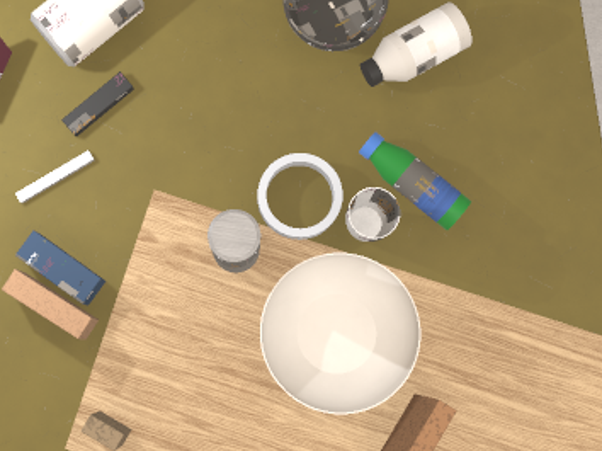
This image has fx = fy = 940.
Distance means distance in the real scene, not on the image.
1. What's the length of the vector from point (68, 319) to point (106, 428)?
4.9 inches.
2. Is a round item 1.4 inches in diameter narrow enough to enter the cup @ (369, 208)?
Yes.
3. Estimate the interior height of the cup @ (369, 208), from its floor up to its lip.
3.1 inches.
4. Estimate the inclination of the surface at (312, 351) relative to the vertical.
88°.
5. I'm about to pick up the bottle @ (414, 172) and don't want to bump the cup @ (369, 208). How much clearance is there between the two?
1.0 inches.
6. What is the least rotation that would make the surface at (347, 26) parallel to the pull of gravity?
90°.
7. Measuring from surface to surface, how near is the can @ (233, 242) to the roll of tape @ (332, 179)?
0.7 inches.
